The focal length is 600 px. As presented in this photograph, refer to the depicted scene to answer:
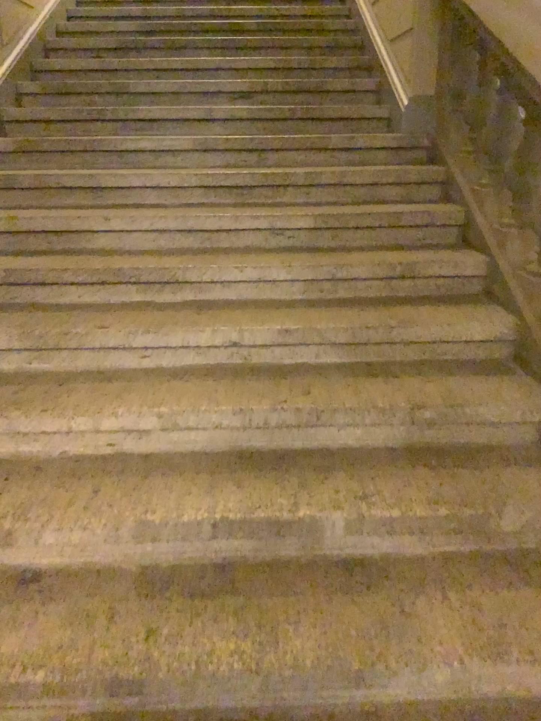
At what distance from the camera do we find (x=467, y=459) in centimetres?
184

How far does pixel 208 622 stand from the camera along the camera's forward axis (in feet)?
4.71

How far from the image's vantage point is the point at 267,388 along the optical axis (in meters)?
1.97

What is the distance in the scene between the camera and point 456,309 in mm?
2184

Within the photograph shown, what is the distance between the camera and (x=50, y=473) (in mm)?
1773

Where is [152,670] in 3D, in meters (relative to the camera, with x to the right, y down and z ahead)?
(-0.26, 0.70, 1.32)

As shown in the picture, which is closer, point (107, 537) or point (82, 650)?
point (82, 650)

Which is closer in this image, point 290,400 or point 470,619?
point 470,619

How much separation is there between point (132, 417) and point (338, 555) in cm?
74

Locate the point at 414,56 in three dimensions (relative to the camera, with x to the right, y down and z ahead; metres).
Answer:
(0.76, -1.56, 3.13)

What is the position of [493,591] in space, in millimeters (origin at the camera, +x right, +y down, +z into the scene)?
(572, 611, 1528)

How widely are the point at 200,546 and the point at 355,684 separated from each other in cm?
51

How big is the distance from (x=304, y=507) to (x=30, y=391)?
99 centimetres

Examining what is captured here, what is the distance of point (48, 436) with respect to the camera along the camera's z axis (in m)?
1.83

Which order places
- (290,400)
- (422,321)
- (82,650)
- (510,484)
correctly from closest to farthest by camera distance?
(82,650)
(510,484)
(290,400)
(422,321)

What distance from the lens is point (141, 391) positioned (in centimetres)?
196

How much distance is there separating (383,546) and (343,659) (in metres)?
0.35

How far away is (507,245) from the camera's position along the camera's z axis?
7.76 ft

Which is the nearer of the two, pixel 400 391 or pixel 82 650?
pixel 82 650

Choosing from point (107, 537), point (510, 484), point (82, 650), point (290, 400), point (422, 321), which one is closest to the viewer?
point (82, 650)

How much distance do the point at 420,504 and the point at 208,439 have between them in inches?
25.7

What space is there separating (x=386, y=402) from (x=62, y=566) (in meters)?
1.05

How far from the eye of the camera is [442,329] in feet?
6.95
